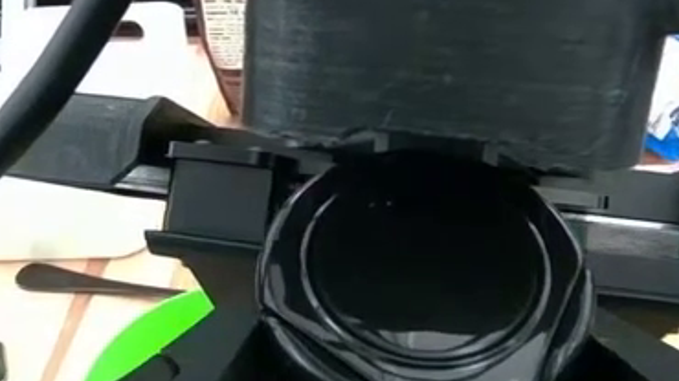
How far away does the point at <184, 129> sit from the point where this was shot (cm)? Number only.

13.7

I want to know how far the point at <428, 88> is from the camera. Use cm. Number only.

6.5

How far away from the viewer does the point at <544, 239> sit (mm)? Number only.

85

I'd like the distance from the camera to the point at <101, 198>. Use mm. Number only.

349

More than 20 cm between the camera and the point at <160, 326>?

Yes

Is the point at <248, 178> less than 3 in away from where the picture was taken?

No

